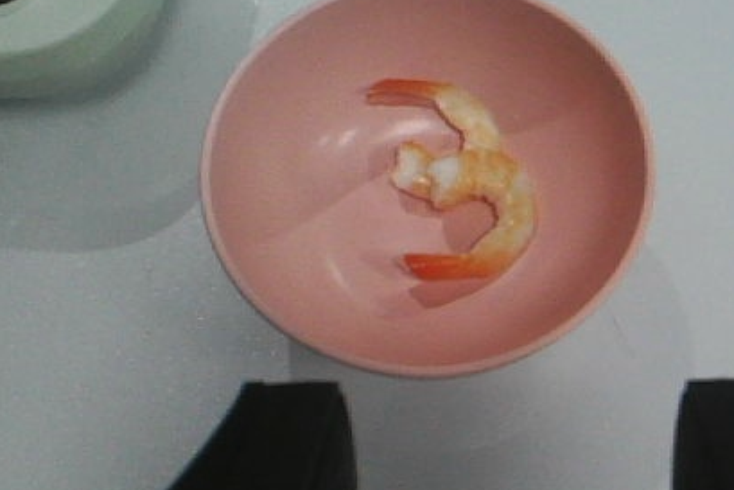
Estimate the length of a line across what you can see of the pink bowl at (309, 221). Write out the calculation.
Physical size ≈ 13.5 cm
Opposite edges: (201, 176), (652, 176)
Apparent size = 652 - 201 = 451 px
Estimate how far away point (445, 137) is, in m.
0.325
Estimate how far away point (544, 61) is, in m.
0.306
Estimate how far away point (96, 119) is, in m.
0.337
